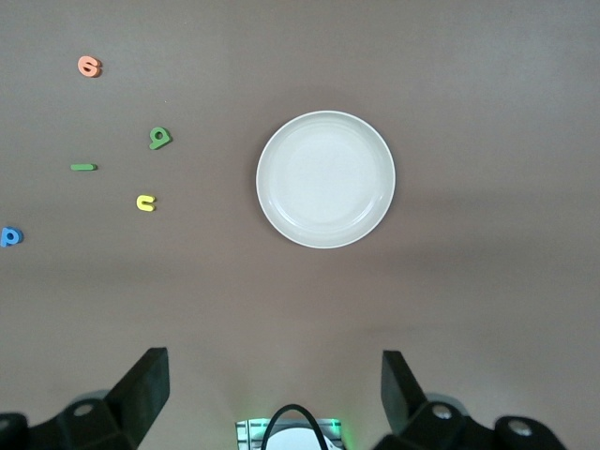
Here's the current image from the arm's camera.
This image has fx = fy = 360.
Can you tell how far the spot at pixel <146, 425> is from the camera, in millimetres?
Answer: 129 mm
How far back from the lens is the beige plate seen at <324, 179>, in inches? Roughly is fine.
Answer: 21 in
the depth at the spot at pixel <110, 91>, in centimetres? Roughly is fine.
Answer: 50 cm
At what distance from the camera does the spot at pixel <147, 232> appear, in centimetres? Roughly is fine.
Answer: 56 cm
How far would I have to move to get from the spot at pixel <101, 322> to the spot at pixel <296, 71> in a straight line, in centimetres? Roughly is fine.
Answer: 51 cm
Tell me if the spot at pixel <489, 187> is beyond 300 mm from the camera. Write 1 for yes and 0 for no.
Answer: 1
